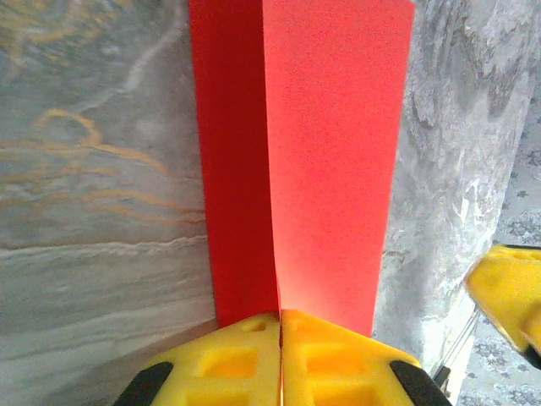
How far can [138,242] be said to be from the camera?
71 millimetres

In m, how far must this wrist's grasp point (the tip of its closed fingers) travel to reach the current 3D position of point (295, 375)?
0.034

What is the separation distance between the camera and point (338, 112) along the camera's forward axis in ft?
0.365

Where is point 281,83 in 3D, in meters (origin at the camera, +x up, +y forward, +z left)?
(0.032, 0.089, -0.002)

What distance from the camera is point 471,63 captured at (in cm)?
21.3

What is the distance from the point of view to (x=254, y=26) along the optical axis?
0.238 feet

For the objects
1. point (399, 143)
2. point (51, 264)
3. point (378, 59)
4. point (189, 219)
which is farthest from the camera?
point (399, 143)

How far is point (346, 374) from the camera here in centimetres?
5.9

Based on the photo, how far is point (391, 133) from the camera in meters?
0.144

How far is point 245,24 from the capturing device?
0.235ft

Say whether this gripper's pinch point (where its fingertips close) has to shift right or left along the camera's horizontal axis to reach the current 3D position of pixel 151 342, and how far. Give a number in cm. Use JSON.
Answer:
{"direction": "left", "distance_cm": 3.1}

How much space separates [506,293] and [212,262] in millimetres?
162

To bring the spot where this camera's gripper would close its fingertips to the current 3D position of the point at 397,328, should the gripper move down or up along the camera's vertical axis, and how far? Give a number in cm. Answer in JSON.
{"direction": "down", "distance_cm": 5.2}

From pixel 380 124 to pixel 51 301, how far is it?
4.83 inches

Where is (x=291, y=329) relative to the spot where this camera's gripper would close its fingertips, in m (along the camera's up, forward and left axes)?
(0.006, -0.017, -0.002)

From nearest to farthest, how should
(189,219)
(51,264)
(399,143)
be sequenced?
(51,264) < (189,219) < (399,143)

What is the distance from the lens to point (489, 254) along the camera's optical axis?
0.175m

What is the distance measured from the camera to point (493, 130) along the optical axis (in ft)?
1.008

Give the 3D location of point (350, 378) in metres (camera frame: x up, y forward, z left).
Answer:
(-0.031, 0.058, -0.013)

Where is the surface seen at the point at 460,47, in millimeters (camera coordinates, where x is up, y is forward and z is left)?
(91, 191, -108)

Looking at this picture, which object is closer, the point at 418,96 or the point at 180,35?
the point at 180,35

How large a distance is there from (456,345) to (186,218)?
0.513 meters

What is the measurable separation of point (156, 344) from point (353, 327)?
0.107 m

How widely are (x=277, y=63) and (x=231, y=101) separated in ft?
0.067

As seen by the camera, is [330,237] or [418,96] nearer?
[330,237]

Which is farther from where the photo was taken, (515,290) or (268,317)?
(515,290)

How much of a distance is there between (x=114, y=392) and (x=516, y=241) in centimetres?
63.5
